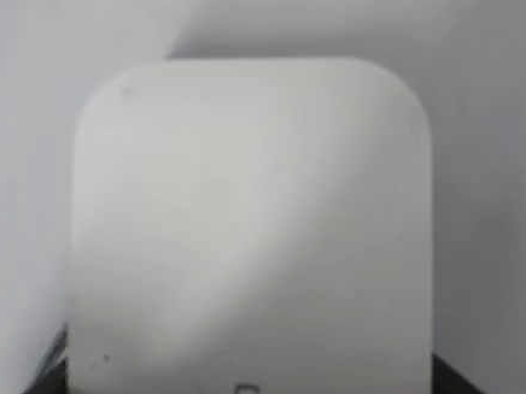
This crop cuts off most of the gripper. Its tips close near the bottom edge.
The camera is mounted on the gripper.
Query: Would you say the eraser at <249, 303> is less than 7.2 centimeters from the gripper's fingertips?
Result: yes
